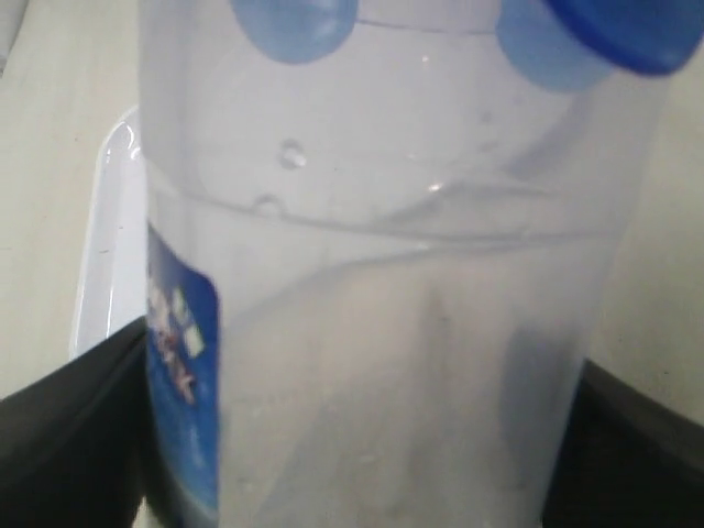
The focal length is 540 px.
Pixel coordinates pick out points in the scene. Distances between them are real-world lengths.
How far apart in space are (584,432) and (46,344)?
0.30 meters

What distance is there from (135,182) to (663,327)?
28.9 centimetres

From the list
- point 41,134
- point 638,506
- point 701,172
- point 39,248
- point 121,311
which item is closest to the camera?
point 638,506

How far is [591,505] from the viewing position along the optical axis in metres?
0.09

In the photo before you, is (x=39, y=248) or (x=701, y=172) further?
(x=39, y=248)

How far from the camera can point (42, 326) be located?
317 mm

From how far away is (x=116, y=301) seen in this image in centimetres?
28.2

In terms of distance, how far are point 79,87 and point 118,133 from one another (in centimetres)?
12.8

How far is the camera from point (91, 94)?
17.44 inches

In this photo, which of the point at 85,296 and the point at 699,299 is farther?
the point at 85,296

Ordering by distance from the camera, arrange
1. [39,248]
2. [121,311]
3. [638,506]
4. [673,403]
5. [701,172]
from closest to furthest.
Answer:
[638,506] < [673,403] < [701,172] < [121,311] < [39,248]

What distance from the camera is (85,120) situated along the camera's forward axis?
1.393 feet

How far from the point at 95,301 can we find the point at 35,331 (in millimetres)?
57

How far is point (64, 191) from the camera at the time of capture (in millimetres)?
385

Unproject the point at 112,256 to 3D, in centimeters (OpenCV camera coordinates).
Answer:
(-13.3, 1.0, 30.5)

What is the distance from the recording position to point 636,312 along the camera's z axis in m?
0.15

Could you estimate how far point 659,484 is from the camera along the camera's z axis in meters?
0.07

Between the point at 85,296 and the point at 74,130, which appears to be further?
the point at 74,130

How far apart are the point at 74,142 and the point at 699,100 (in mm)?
404

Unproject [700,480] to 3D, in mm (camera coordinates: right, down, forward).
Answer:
(42, 29, 65)

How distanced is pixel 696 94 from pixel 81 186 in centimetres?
35.6

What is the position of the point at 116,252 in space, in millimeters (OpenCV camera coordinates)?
(-131, 7, 306)

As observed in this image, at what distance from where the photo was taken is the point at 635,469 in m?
0.08
